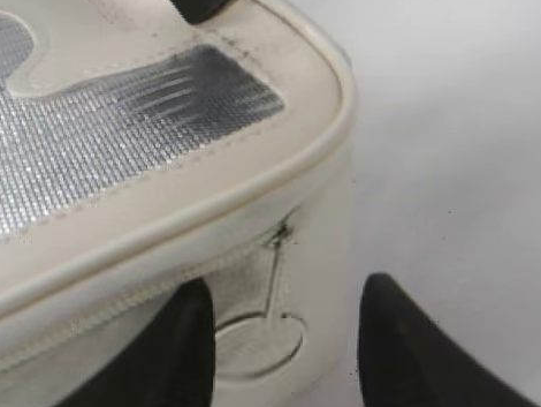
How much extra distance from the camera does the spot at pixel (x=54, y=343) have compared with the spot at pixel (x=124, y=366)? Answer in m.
0.023
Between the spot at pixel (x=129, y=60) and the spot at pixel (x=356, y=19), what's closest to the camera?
spot at pixel (x=129, y=60)
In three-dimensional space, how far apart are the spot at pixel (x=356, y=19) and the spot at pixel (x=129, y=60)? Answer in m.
0.284
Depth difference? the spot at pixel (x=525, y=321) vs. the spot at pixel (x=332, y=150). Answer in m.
0.136
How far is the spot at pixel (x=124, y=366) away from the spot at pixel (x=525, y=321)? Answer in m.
0.222
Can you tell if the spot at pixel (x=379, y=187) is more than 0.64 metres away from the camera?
No
